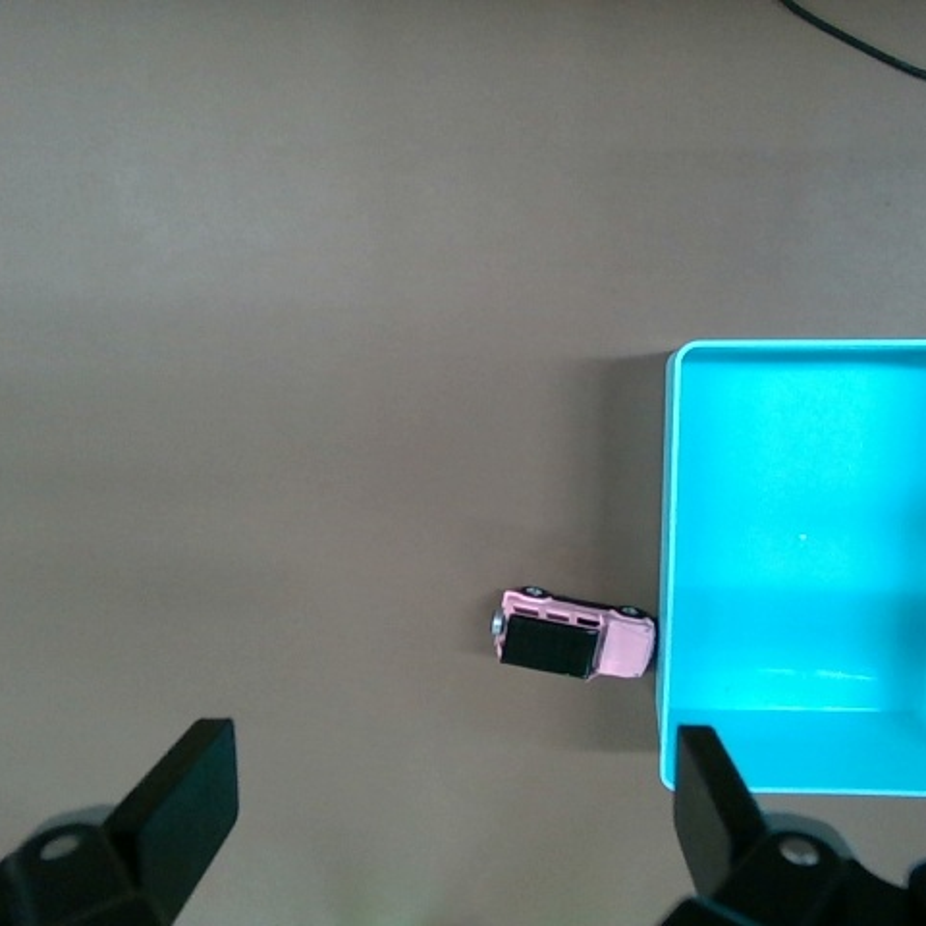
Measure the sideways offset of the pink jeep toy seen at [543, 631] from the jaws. Best guess: 36 millimetres right.
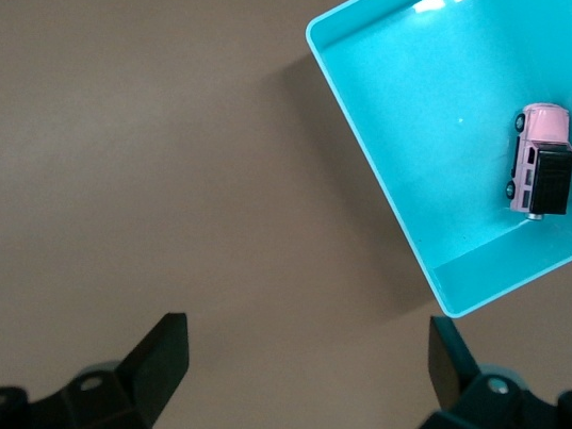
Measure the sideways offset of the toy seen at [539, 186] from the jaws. Best guess: 211 millimetres right.
